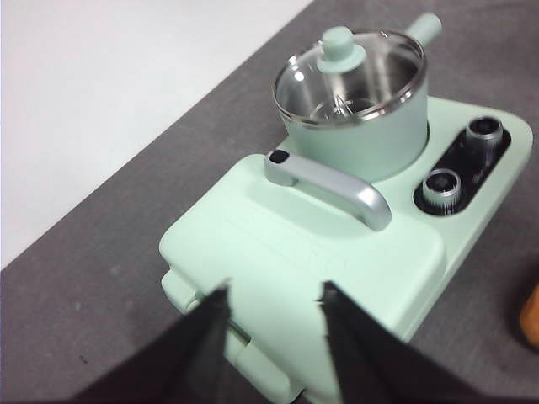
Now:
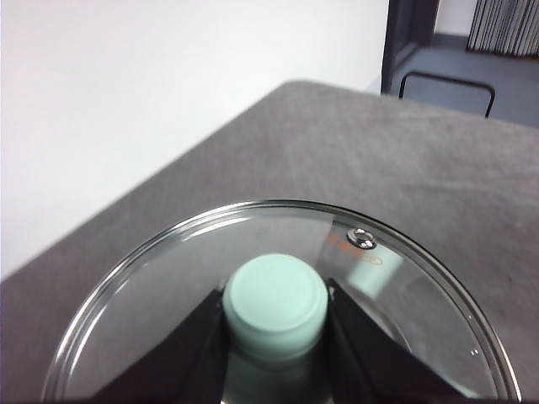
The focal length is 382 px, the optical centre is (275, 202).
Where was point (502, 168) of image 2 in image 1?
out of view
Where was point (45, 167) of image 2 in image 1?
[190, 39]
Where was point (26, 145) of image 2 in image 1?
[177, 21]
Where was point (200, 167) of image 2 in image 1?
[295, 36]
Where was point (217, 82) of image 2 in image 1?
out of view
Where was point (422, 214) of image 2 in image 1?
[486, 28]
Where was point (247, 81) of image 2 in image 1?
out of view
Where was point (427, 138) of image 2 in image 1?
out of view
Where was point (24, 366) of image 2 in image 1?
[196, 157]
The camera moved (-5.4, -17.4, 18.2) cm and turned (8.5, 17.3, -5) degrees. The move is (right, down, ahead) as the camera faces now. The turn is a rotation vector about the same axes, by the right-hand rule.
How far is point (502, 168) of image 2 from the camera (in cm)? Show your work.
In image 1: out of view, so can't triangulate
Depth ≈ 60.7 cm
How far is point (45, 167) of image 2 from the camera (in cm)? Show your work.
In image 1: (190, 39)
Lens distortion: small
With the camera's turn undone = (190, 39) rotated by (-8.5, -17.3, 5) degrees = (79, 76)
Parallax in y = 76 − 167 = -91 px
Pixels from centre = 76 − 202 = -126 px
Depth = (focal length × move down − pixels from centre × move ahead) ÷ parallax = (382 × (-17.4) − (-126) × 18.2) ÷ (-91) = (-6646.8 − (-2293.2)) ÷ (-91) = -4353.6 ÷ (-91) = 47.8 cm
